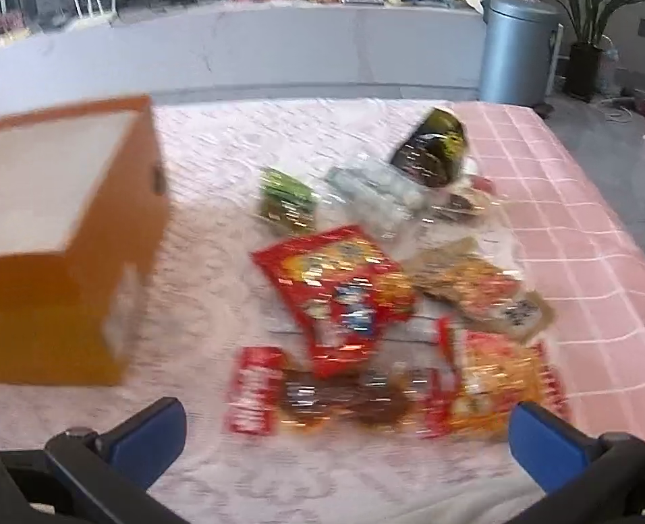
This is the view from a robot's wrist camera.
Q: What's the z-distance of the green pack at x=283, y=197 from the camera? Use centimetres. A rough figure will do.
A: 41 centimeters.
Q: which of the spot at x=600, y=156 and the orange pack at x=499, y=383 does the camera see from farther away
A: The spot at x=600, y=156.
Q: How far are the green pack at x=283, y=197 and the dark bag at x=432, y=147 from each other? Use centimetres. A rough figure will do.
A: 15 centimeters.
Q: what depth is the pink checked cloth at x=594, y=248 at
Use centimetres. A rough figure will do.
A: 41 centimeters.
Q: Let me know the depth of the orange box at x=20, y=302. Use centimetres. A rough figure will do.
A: 26 centimeters.
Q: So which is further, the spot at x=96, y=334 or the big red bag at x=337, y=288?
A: The big red bag at x=337, y=288.
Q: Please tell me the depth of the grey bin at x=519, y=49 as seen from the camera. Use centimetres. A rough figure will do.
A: 147 centimeters.
